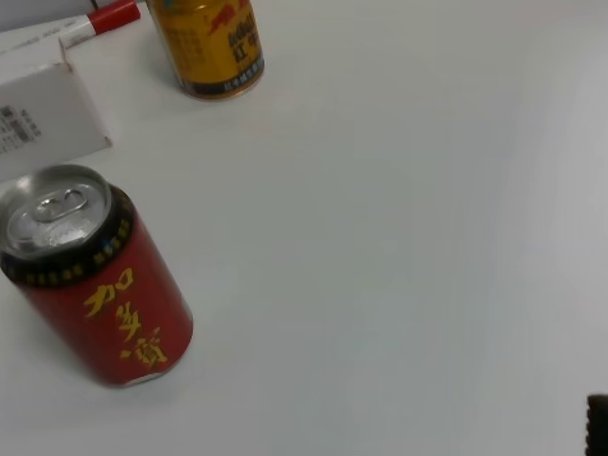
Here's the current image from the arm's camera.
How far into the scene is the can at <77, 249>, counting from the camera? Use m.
Roughly 0.337 m from the viewpoint.
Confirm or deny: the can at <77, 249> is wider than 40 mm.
Yes.
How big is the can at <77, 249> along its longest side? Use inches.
It's about 4.8 in long.
